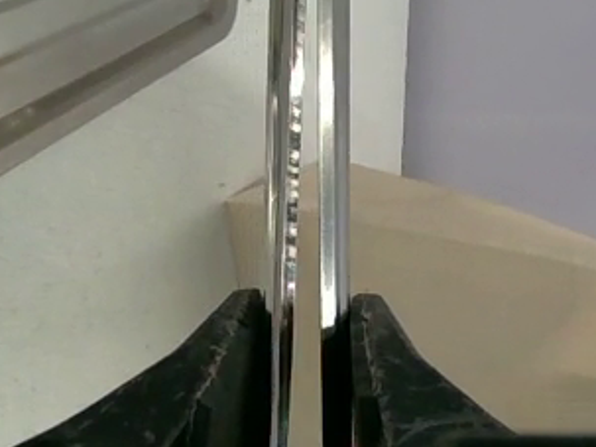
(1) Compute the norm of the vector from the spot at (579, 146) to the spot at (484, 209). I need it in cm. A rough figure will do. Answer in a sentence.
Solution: The straight-line distance between the spot at (579, 146) and the spot at (484, 209) is 43 cm.
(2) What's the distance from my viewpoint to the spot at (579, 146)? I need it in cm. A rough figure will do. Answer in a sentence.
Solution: The range from the camera to the spot at (579, 146) is 88 cm.
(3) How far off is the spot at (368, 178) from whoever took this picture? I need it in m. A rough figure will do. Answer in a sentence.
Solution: The spot at (368, 178) appears at a camera distance of 0.58 m.
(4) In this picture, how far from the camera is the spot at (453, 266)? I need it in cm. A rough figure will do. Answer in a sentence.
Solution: Along the camera's viewing axis, the spot at (453, 266) is 44 cm out.
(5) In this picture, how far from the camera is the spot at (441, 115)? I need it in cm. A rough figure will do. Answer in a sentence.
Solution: From the lens, the spot at (441, 115) is about 95 cm away.
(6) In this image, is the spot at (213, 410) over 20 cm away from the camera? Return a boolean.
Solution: false
